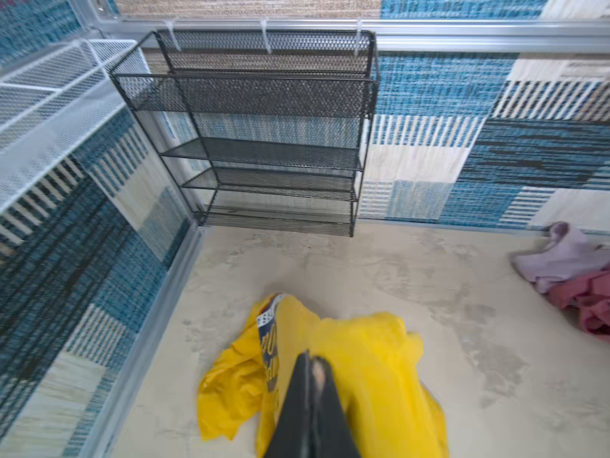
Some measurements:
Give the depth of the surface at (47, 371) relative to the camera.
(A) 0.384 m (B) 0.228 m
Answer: (A) 0.384 m
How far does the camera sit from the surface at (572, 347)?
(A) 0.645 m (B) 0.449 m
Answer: (B) 0.449 m
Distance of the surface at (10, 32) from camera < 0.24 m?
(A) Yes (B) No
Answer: (B) No
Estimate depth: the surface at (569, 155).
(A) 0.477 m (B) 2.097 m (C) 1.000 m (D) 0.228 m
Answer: (A) 0.477 m
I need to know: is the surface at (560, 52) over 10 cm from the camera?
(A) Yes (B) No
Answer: (A) Yes
